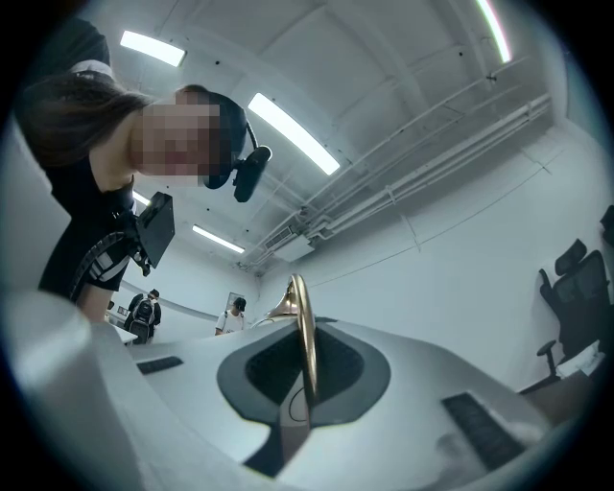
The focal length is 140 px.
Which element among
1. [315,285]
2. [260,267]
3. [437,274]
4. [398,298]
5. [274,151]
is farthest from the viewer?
[260,267]

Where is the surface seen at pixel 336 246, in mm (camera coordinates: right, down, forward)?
(505, 63, 2632)

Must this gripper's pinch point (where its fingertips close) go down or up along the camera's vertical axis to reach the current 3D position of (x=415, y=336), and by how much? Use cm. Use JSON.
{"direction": "down", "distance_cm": 93.5}

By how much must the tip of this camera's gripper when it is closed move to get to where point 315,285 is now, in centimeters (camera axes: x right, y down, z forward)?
(12.1, 71.8, 248.8)

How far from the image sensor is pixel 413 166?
1871 mm

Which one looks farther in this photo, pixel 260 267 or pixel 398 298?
pixel 260 267

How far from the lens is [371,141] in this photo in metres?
1.84

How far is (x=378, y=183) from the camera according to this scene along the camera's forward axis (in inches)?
89.51

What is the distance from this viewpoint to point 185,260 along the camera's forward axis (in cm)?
287.6

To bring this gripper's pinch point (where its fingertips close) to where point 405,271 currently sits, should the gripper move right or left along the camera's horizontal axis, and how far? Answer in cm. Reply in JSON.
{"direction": "right", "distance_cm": 119.6}

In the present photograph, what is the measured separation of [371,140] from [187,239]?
14.926 ft

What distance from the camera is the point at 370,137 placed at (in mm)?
1792

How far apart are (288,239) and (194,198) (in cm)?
210.8

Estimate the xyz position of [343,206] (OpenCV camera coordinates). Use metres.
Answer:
(0.660, -0.698, 2.636)

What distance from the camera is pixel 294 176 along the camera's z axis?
2321mm

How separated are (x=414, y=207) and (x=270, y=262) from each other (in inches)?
138.44

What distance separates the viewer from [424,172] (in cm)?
131.3

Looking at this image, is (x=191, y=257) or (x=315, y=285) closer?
(x=315, y=285)

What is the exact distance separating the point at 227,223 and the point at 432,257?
367.7 centimetres

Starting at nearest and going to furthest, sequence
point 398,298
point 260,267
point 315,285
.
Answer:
point 398,298, point 315,285, point 260,267

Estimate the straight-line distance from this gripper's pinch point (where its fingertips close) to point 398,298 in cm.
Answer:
185.9

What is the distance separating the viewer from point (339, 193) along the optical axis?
8.290 ft

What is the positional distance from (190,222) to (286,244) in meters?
2.44

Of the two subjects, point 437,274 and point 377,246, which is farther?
point 377,246

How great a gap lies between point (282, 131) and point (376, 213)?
1.86m

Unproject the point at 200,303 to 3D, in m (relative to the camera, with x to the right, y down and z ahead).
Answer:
(-2.515, 1.400, 2.759)

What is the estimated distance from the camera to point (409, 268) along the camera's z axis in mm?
1552
